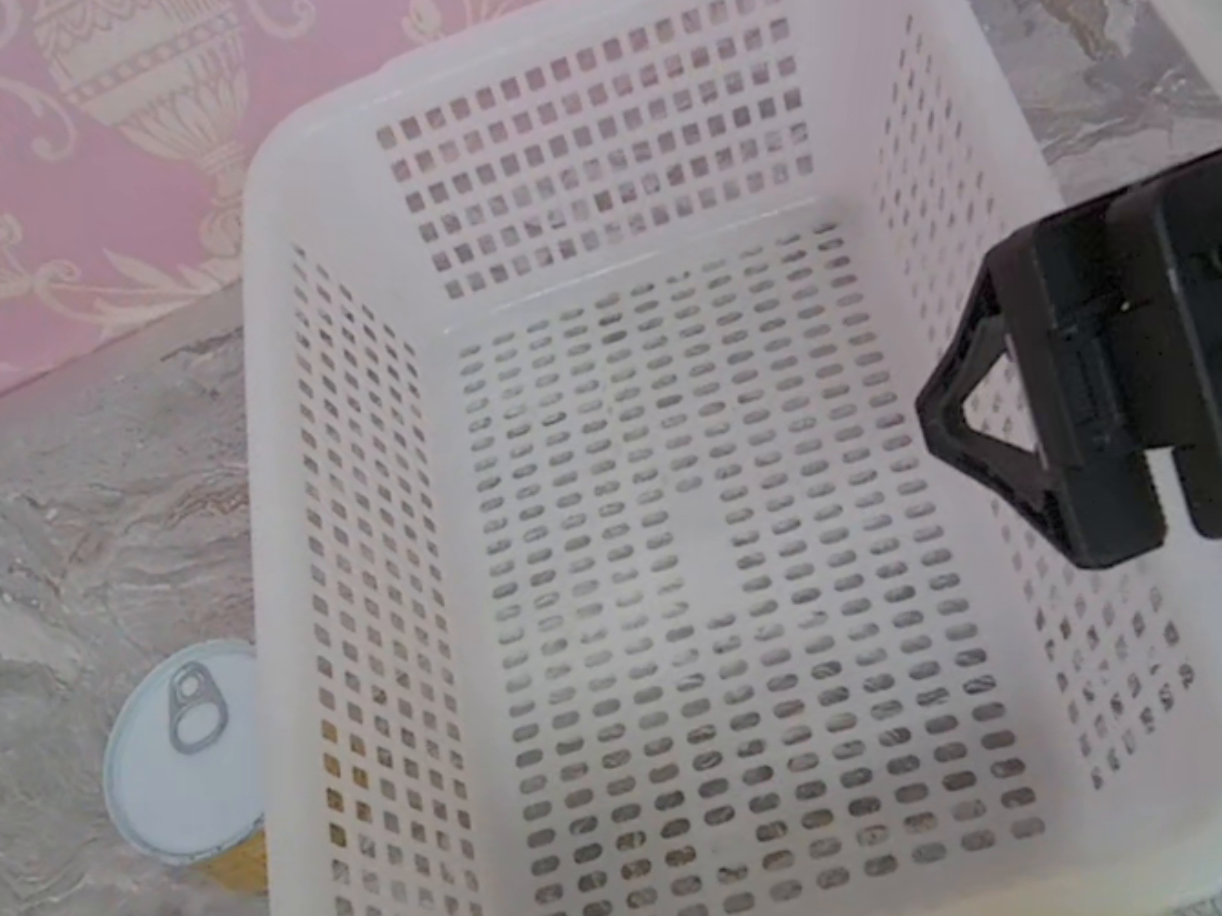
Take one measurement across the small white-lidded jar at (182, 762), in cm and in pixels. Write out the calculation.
Physical size ≈ 7.2 cm
Opposite edges: (178, 652), (187, 867)
Apparent size = √((187 − 178)² + (867 − 652)²) = 215 px
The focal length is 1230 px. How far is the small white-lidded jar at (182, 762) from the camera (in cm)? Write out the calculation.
Distance from the camera = focal length × physical size / apparent size = 1230 × 7.2 / 215 = 41.2 cm
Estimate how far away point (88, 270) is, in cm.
59.3
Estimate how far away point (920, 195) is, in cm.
45.6
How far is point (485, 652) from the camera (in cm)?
47.5
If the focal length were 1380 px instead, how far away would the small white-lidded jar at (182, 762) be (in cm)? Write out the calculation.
Distance from the camera = focal length × physical size / apparent size = 1380 × 7.2 / 215 = 46.2 cm
